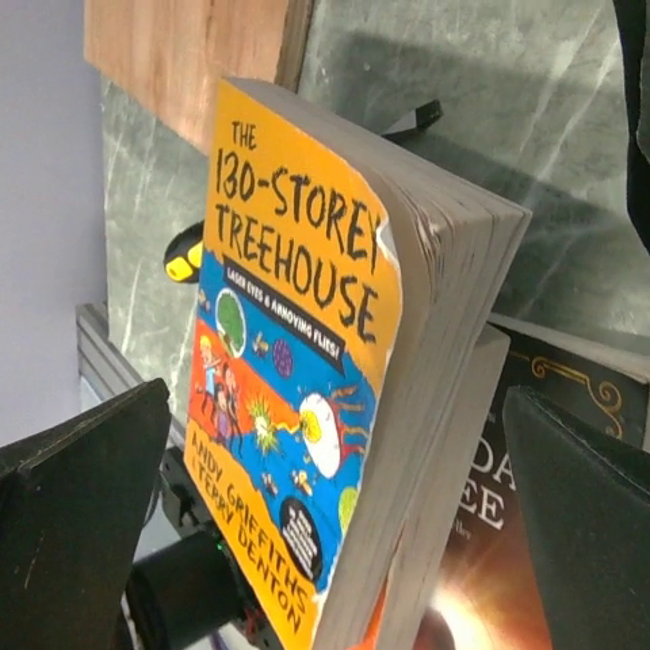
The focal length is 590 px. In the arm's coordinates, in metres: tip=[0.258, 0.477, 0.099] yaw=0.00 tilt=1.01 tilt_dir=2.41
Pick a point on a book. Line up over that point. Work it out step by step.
Book: pixel (360, 247)
Going straight down, the gripper lands at: (398, 376)
Offset right in the image ≈ -0.010 m
Offset up in the image ≈ 0.035 m
Image right, in the arm's axes = (cos(yaw), sin(yaw)) = (cos(0.00), sin(0.00)) = (1.000, 0.000)
Image up, in the arm's axes = (-sin(yaw), cos(yaw)) = (0.000, 1.000)
Move = offset right × image right + offset up × image up = -0.010 × (1.000, 0.000) + 0.035 × (0.000, 1.000) = (-0.010, 0.035) m
New position = tip + move = (0.258, 0.477) + (-0.010, 0.035) = (0.248, 0.512) m
Distance to move = √((-0.010)² + 0.035²) = 0.036 m
Lined up already (within 0.02 m)? 0.036 ≥ 0.02, so no
